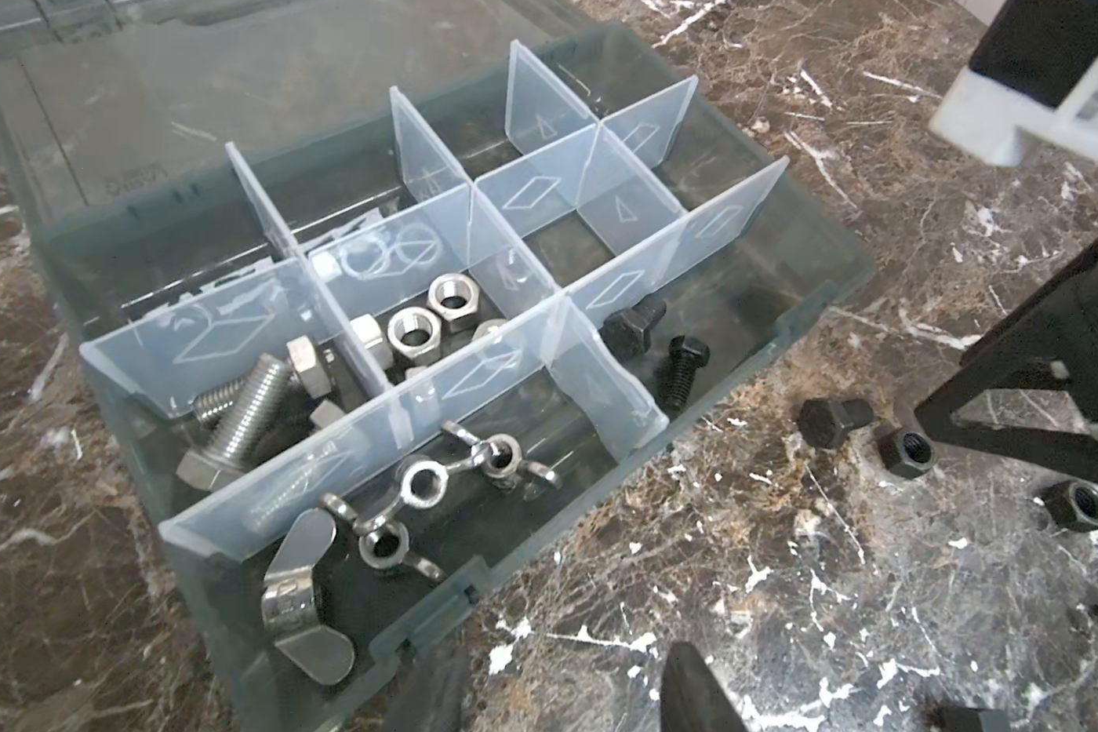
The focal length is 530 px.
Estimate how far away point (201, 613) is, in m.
0.150
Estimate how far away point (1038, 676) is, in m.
0.227
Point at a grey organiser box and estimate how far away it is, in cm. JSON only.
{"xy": [197, 144], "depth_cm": 28.1}
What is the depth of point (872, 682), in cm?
21.5
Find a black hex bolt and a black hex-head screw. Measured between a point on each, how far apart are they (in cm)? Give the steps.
Black hex bolt: pixel (825, 419), depth ≈ 25.2 cm
Black hex-head screw: pixel (688, 357), depth ≈ 25.1 cm
Difference across the image ≈ 7.1 cm
Depth difference = 25.2 − 25.1 = 0.1 cm
Distance = √(difference across the image² + depth difference²) = √(7.1² + 0.1²) = 7.1 cm
